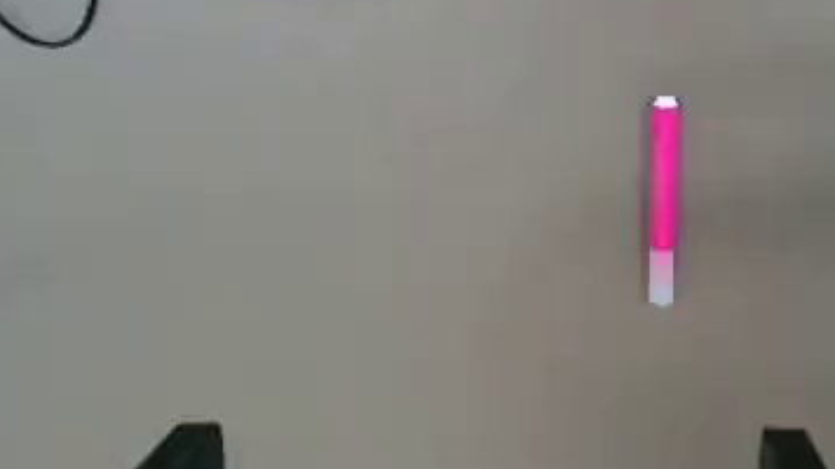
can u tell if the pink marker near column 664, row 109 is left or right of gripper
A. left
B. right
B
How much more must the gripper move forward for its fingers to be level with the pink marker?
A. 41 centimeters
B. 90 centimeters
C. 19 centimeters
A
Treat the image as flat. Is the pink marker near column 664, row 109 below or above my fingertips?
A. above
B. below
A
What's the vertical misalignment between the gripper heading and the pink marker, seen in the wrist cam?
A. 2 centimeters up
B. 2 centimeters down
A
